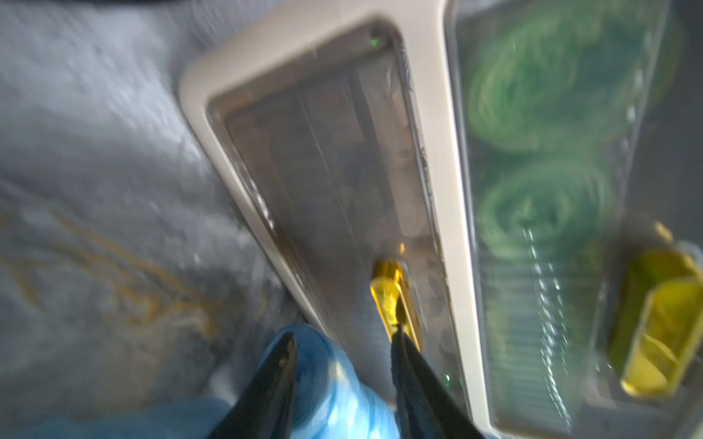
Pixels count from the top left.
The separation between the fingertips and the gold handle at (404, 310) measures 1 in.
